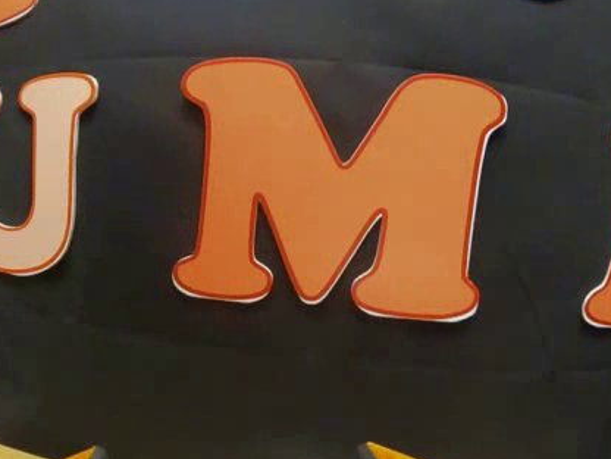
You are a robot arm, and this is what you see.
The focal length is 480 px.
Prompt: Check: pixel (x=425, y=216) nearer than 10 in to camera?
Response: No

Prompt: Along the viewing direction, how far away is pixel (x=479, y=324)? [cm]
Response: About 49.6 cm from the camera.

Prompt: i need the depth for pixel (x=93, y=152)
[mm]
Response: Roughly 491 mm.

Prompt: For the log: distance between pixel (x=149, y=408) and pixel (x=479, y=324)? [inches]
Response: My estimate is 17.1 in.

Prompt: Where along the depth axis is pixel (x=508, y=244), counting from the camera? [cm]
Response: Close to 47.7 cm.

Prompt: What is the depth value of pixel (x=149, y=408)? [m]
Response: 0.559 m from the camera.

